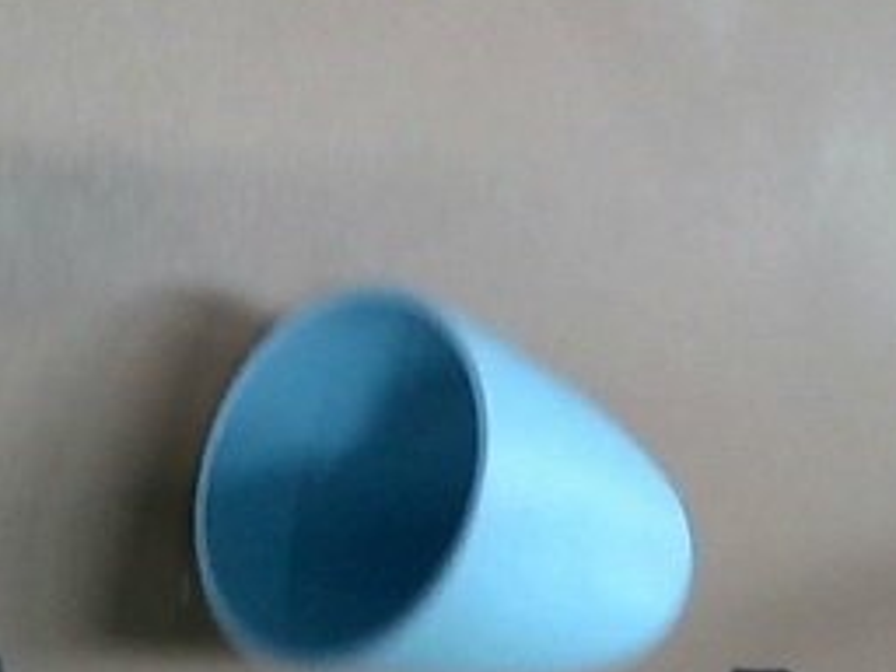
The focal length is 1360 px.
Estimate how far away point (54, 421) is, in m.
0.276
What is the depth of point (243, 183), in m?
0.305
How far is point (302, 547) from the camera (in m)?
0.308
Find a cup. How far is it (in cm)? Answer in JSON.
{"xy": [414, 512], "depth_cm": 32.4}
